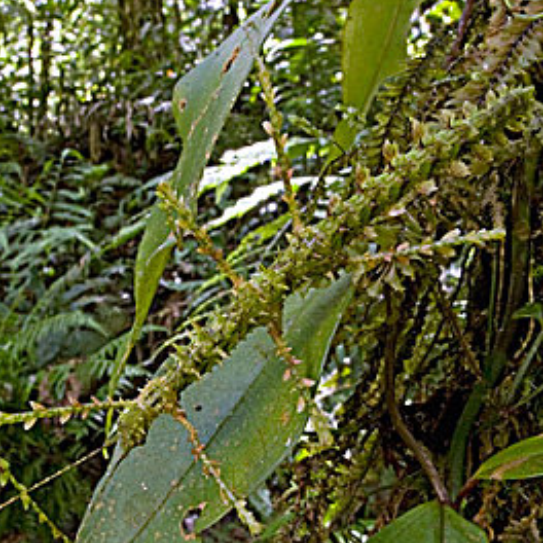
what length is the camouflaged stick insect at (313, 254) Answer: 11.9 centimetres.
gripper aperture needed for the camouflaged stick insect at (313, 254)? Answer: 1.0 centimetres.
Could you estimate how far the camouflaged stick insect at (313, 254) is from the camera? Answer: 29.0 centimetres.
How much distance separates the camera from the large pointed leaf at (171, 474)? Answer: 29.5 centimetres.
